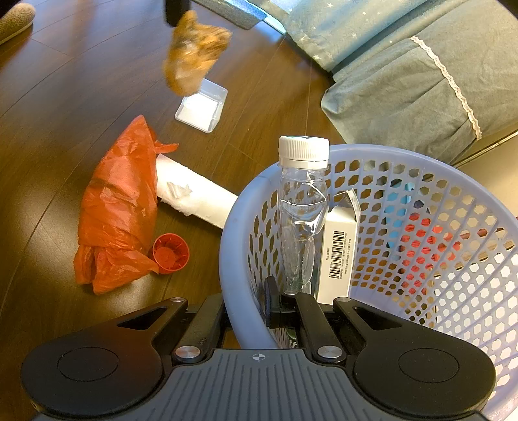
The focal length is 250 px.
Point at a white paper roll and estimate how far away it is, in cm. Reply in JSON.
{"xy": [193, 195], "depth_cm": 24.9}
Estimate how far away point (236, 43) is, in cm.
47.9
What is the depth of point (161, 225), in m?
0.236
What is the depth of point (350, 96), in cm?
59.5
